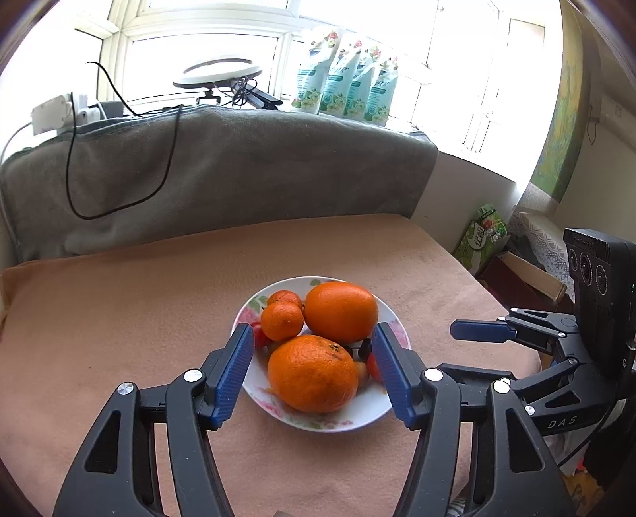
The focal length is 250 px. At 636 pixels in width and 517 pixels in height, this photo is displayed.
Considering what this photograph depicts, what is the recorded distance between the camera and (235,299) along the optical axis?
11.12 inches

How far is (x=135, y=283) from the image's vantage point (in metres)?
0.26

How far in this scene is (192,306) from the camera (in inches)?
10.22

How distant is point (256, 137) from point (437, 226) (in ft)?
1.84

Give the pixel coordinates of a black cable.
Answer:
(67,187)

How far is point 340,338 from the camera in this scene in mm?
227

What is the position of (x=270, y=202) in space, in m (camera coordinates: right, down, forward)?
(-0.066, -0.095, 0.360)

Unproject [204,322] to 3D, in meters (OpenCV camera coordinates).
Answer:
(-0.122, 0.064, 0.248)

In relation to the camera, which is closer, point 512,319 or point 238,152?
point 512,319

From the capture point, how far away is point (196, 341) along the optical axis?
0.752ft

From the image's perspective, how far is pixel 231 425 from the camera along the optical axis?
6.64 inches

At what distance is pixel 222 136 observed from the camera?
265 millimetres

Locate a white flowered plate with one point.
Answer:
[385, 406]

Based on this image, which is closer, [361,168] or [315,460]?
[315,460]

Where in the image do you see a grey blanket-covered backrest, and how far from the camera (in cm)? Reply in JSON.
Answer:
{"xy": [222, 171], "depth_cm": 28.8}

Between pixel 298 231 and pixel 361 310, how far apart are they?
0.21 meters

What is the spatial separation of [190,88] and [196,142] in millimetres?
319

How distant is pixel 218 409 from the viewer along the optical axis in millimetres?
65

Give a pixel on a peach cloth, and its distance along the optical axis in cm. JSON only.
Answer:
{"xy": [118, 325], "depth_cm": 21.1}

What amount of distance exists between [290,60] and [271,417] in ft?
3.95

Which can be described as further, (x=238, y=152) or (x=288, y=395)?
(x=238, y=152)
